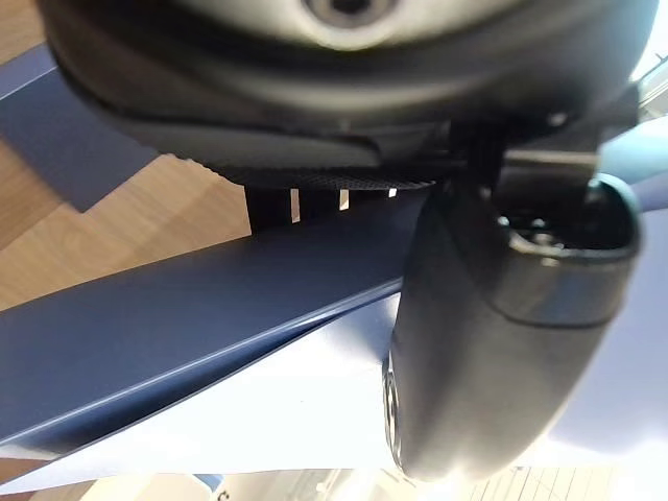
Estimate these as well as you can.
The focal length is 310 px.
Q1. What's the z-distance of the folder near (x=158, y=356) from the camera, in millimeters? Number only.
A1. 78

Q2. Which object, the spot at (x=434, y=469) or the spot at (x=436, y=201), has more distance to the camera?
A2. spot at (x=434, y=469)

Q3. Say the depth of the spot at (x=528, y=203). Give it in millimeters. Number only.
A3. 52

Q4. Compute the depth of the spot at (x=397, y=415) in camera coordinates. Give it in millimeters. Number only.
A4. 86

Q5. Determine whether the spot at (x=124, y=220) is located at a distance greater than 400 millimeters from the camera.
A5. yes

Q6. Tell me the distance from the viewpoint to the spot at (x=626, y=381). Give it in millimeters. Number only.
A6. 100

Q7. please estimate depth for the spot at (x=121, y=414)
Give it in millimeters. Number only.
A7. 79

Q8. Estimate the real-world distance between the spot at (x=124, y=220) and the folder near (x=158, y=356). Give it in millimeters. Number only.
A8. 566

